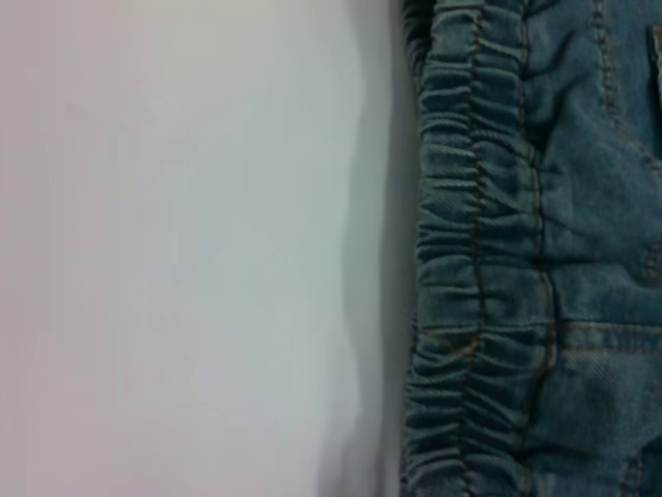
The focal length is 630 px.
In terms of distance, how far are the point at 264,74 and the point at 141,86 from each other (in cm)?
4.0

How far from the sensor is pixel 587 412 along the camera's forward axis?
20.6 cm

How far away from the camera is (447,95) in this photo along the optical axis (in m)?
0.23

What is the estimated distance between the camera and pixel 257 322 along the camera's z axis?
192 millimetres

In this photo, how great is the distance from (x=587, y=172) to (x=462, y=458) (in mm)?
110

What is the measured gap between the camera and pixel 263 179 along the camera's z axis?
200mm

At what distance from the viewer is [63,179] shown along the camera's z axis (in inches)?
6.86

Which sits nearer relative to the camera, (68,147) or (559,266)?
(68,147)

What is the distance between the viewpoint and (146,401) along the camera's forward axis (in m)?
0.17

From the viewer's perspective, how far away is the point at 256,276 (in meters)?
0.19

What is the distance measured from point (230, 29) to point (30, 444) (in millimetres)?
135

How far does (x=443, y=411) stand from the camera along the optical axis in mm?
203

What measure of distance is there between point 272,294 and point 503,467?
0.300ft

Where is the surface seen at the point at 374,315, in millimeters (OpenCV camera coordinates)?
(17, 21, 210)

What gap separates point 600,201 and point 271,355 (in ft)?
0.42

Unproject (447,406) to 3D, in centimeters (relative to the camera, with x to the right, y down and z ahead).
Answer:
(3.9, 5.0, 20.3)

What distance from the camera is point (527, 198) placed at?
0.22m

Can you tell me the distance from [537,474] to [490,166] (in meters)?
0.10

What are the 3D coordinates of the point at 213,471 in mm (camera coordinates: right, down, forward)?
(-31, 62, 179)

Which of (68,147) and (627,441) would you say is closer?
(68,147)
